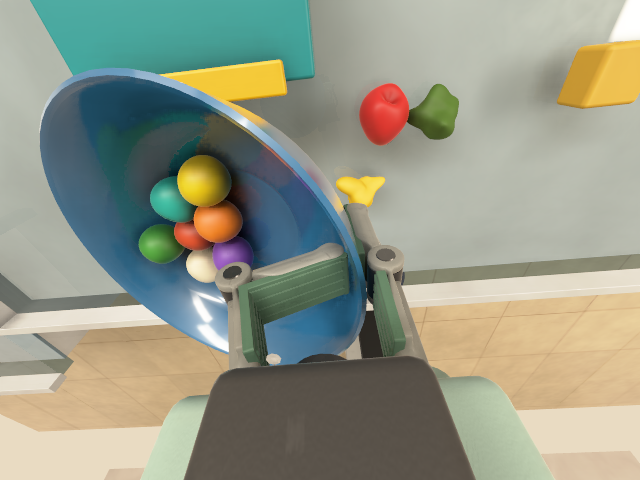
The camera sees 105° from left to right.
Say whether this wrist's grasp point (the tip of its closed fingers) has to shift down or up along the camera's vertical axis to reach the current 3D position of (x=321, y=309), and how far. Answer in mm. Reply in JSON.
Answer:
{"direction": "down", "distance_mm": 48}

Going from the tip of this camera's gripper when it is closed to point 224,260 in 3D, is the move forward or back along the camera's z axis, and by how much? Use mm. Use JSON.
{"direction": "forward", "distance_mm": 23}

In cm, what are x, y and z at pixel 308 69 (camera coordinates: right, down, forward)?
(-1.2, -18.1, 26.2)

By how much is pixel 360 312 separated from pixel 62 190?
0.17 meters

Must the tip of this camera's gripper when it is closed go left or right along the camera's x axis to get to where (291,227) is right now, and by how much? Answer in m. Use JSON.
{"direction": "left", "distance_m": 0.021}

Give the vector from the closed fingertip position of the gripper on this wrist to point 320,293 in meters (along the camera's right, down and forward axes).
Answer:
(-0.002, 0.025, -0.024)

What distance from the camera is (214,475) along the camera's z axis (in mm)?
26

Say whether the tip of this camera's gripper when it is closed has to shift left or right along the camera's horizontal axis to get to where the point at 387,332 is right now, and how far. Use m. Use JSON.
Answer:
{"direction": "right", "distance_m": 0.019}

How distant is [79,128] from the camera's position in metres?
0.11

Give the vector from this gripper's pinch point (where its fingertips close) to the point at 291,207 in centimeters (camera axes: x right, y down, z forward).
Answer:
(-2.0, -1.9, 1.2)

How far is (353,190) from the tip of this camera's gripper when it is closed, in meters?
0.30

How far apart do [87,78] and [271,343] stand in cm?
16.9

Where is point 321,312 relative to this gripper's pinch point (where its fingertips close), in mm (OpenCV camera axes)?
(-2, 49, 30)

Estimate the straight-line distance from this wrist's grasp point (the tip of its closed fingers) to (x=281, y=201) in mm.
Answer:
37

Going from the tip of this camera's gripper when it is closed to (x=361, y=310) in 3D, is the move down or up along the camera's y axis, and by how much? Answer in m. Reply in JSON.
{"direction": "down", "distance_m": 0.032}

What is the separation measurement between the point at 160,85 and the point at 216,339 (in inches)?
6.77

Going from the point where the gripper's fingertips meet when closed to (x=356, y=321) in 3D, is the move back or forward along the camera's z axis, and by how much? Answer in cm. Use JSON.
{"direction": "back", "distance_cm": 2.1}

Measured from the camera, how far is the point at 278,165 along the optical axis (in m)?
0.13

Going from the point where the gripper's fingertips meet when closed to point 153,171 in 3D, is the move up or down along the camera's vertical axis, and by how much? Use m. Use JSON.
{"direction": "up", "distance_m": 0.042}

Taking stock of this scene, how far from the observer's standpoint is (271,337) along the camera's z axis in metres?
0.18
